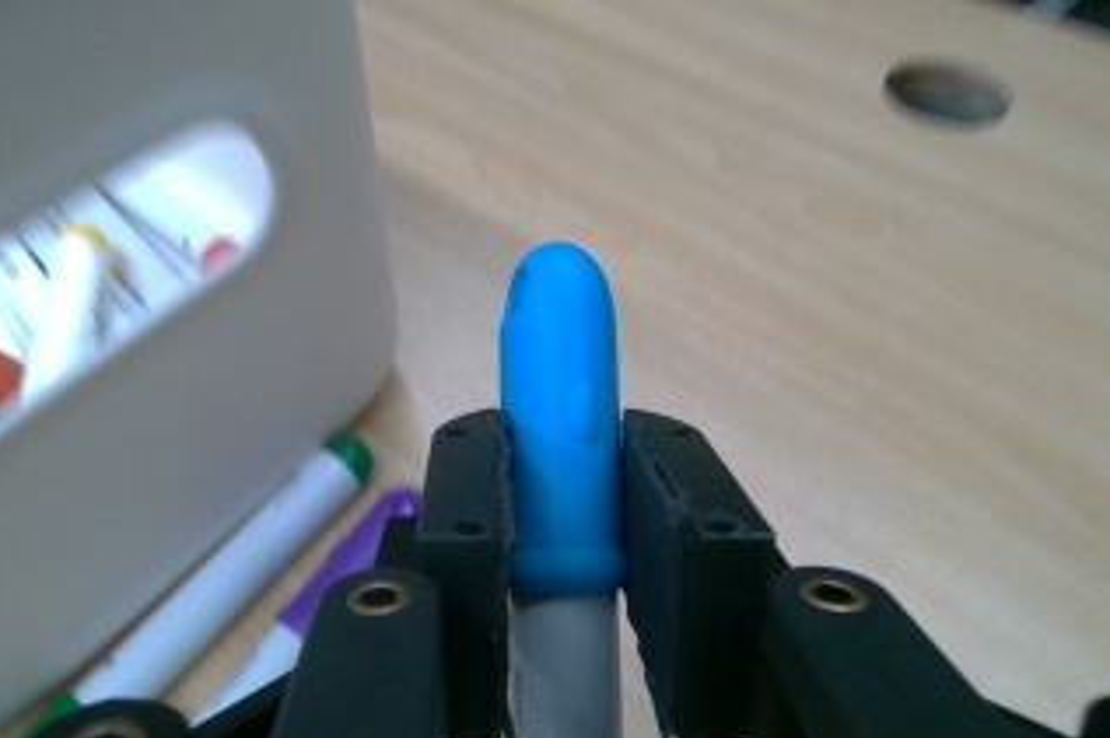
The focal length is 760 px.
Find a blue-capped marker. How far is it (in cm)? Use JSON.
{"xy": [558, 358], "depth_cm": 10.9}
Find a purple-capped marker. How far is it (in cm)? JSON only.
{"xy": [348, 550], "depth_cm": 18.4}
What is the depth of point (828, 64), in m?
0.324
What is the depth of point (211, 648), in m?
0.184
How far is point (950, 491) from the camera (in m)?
0.205
